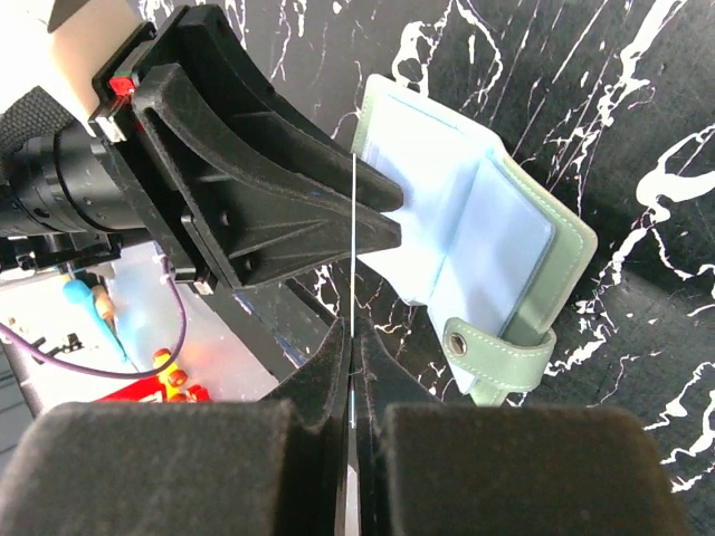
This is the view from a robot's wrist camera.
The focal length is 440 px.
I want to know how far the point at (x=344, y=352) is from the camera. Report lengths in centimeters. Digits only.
11.1
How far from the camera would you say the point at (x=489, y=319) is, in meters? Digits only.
0.182
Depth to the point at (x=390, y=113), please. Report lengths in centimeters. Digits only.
22.7
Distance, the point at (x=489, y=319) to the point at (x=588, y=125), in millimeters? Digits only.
86
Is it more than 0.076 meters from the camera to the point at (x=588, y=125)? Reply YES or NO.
YES.
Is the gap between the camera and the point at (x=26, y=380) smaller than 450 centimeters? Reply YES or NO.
YES.
